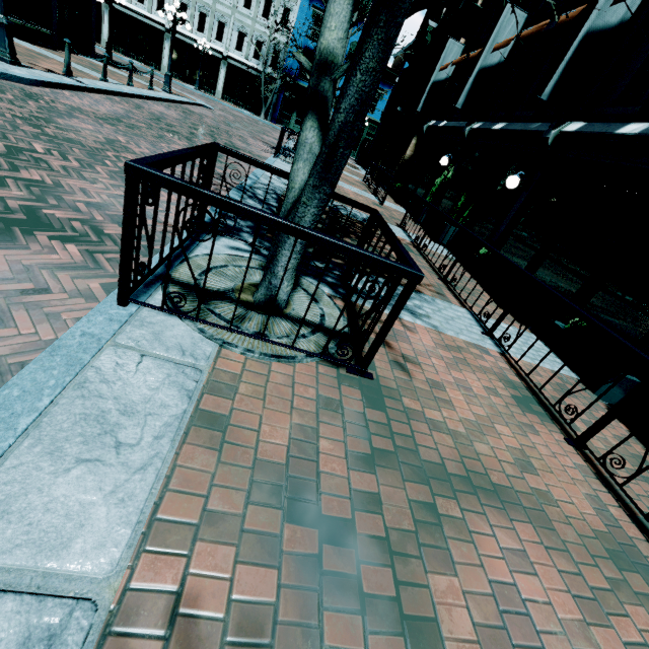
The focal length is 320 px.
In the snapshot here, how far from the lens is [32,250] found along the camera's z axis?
9.16 ft

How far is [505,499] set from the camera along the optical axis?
2.34 meters

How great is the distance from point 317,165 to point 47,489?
2381 millimetres

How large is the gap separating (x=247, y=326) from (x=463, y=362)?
8.68ft

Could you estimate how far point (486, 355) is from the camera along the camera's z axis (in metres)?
4.36

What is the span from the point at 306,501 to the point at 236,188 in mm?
6148

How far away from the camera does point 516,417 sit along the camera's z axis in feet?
11.0

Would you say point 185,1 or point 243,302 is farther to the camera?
point 185,1

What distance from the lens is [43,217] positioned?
327 centimetres

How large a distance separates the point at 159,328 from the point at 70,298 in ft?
2.57

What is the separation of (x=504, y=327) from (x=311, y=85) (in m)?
4.89

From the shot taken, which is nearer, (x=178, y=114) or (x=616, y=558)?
(x=616, y=558)

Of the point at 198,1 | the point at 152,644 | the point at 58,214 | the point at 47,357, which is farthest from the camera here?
the point at 198,1

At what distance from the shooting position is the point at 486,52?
1066 cm

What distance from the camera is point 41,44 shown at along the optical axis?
1332cm

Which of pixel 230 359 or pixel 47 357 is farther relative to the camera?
pixel 230 359

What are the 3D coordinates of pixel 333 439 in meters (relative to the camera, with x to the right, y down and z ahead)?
(0.06, 0.78, 2.19)

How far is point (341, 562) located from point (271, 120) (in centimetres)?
3700

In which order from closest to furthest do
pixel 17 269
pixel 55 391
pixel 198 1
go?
pixel 55 391 → pixel 17 269 → pixel 198 1

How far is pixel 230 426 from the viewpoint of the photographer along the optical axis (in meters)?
1.96

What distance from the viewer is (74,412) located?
166 cm

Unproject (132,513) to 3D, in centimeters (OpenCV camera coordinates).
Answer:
(-83, 82, 140)

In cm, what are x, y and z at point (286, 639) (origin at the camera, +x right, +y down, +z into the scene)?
(-15, 124, 128)
